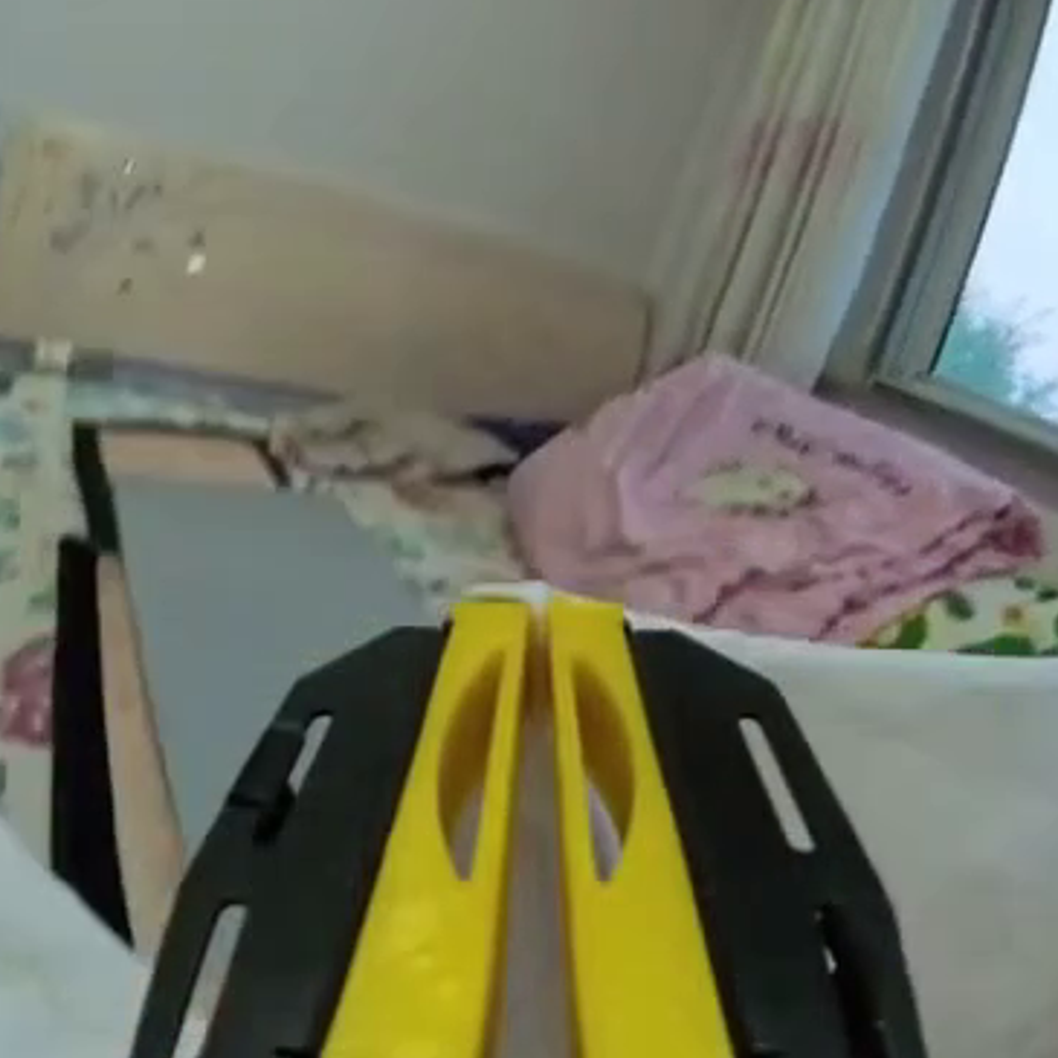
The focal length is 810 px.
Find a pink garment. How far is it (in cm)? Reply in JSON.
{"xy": [708, 494], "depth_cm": 198.9}
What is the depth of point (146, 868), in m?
0.814
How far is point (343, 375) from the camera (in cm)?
299.2
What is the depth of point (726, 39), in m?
3.128
